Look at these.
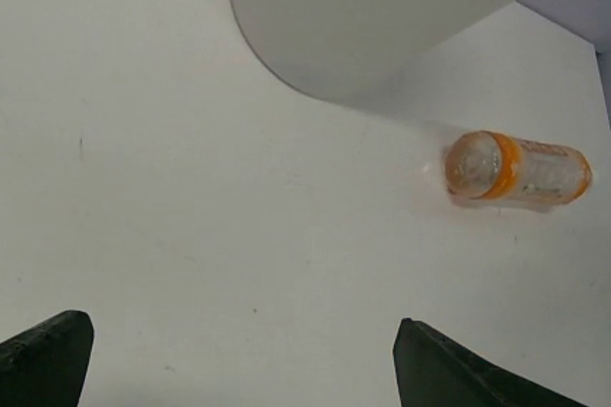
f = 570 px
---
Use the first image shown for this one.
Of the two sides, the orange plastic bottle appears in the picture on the right.
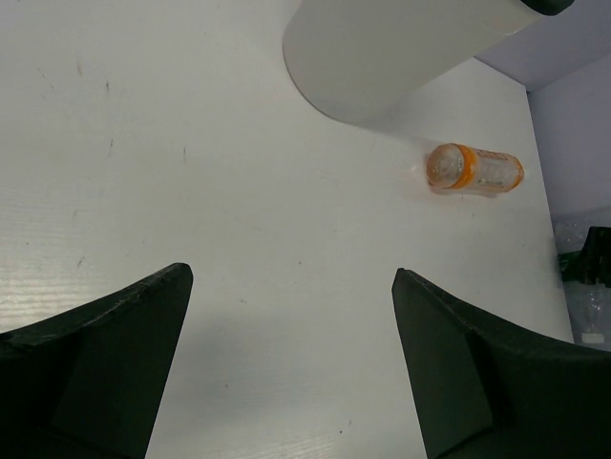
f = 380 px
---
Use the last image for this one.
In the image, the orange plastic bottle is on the right.
